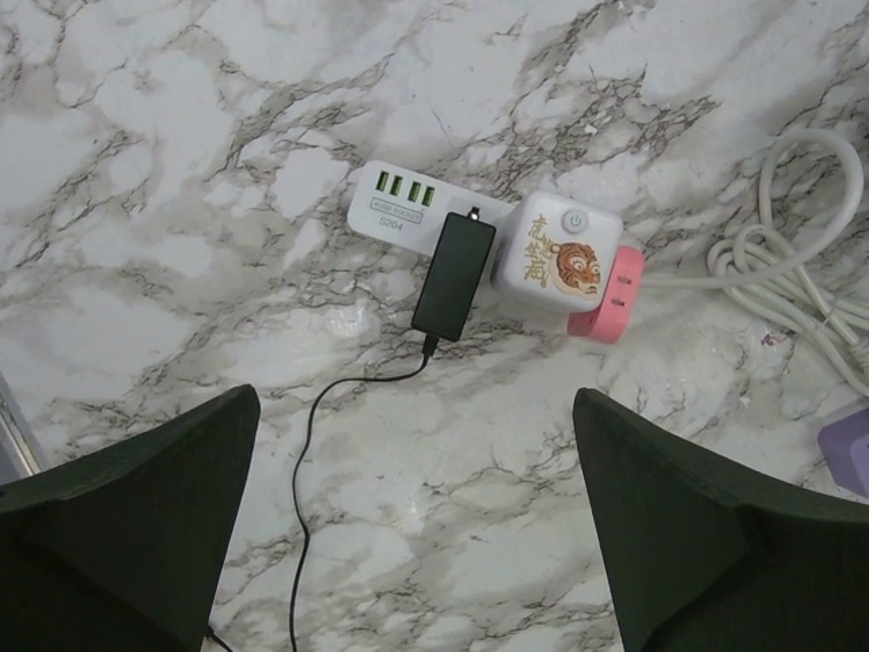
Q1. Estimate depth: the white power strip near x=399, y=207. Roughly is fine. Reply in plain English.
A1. Its depth is about 35 centimetres.

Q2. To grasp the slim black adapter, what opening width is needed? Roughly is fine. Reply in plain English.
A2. 3 centimetres

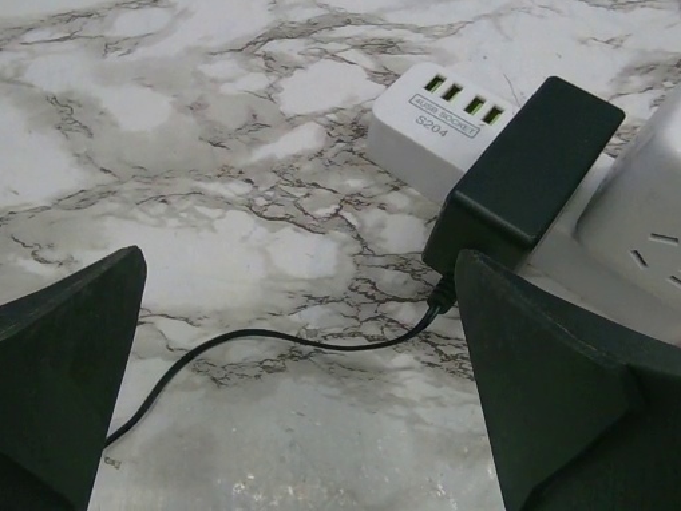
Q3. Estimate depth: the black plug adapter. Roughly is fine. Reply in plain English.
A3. Its depth is about 16 centimetres.

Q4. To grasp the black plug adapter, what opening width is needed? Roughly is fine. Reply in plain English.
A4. 3 centimetres

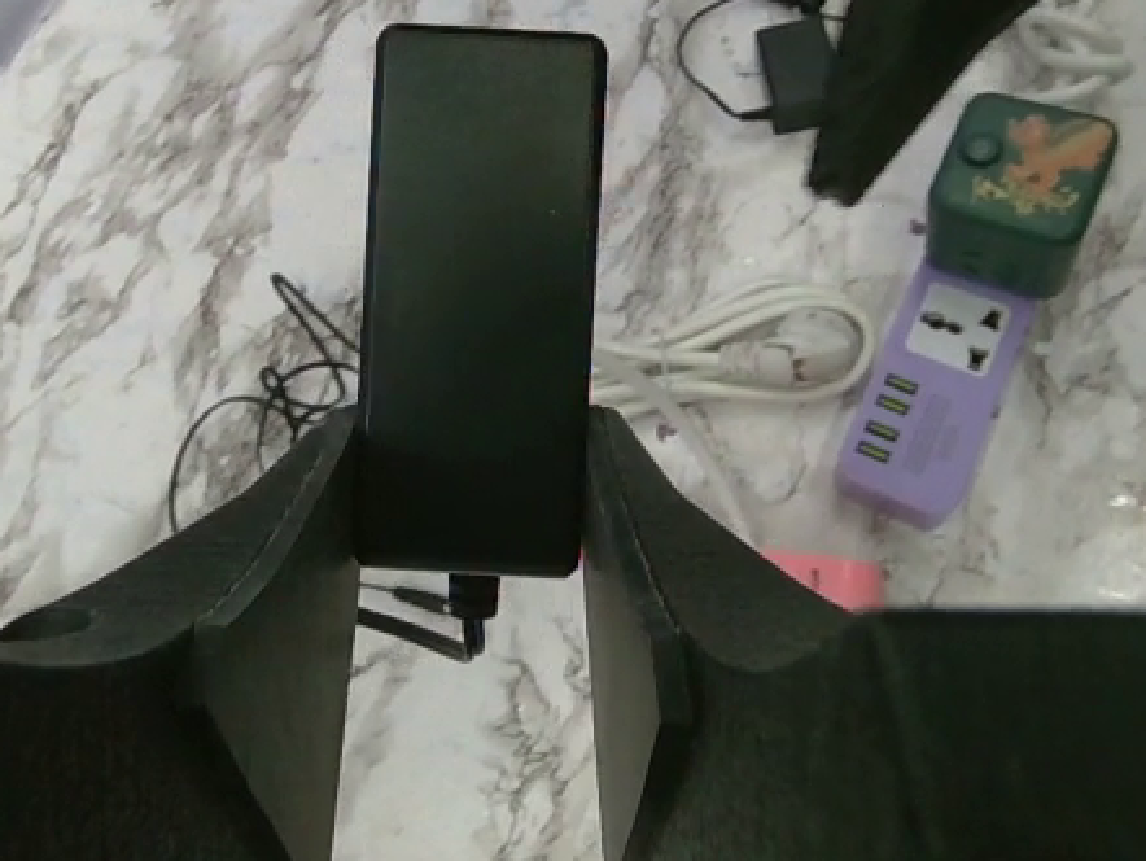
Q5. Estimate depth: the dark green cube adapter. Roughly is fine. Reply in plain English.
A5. Its depth is about 38 centimetres.

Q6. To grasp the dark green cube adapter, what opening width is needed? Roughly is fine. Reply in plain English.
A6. 6 centimetres

